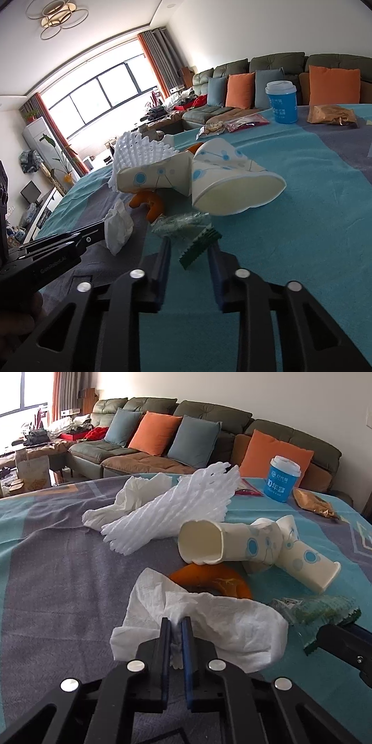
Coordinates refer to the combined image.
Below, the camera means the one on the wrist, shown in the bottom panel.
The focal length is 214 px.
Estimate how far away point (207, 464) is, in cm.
144.6
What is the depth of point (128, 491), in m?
0.231
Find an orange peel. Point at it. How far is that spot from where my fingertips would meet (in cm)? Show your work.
Where the fingertips would meet: pixel (173, 624), depth ≈ 13.1 cm
Orange peel: pixel (218, 581), depth ≈ 15.0 cm
Forward = object depth − fingertip depth = 15.0 − 13.1 = 1.9 cm
Right of the fingertips ≈ 3.2 cm
Down from the fingertips ≈ -2.6 cm
Distance = √(forward² + right² + down²) = √(1.9² + 3.2² + (-2.6)²) = 4.5 cm
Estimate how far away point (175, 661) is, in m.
0.113
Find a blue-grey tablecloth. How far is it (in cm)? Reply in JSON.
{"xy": [15, 571], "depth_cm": 15.6}
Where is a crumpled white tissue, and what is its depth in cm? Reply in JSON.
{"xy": [218, 623], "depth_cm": 12.2}
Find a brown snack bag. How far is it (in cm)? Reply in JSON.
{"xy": [315, 504], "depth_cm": 35.4}
